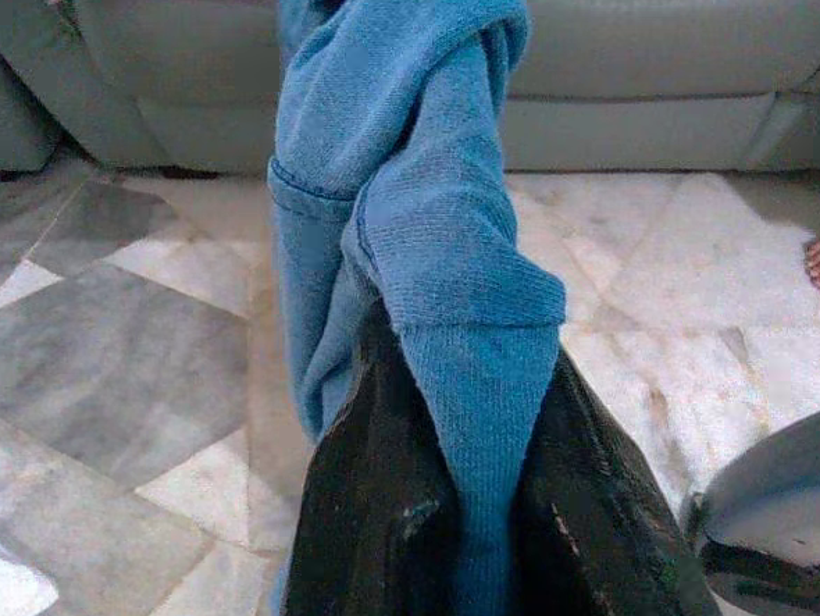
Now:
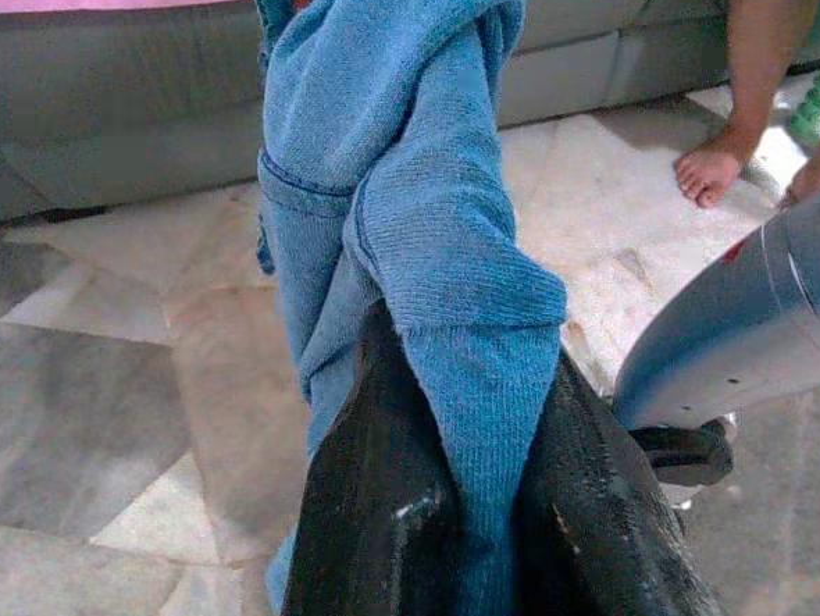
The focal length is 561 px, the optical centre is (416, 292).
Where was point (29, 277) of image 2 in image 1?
[137, 224]
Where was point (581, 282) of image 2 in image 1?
[674, 351]
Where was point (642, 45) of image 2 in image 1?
[800, 112]
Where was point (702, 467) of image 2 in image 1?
[802, 611]
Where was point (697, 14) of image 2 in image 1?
out of view
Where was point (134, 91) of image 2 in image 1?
[269, 69]
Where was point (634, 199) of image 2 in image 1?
[751, 274]
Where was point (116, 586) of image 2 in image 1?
[148, 541]
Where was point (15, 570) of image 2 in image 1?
[66, 499]
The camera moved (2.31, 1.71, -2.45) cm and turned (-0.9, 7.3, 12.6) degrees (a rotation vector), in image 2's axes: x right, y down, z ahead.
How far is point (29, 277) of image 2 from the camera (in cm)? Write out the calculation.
Same point in image 1: (137, 224)
Lens distortion: small
With the camera's turn undone = (137, 224) rotated by (0.9, -7.3, -12.6) degrees = (31, 285)
Disparity in y = 285 - 277 = 8 px, too small to triangulate
Estimated depth ≈ 98.2 cm
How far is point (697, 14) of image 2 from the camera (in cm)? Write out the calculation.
Same point in image 1: out of view, so can't triangulate
Estimated depth ≈ 100.6 cm
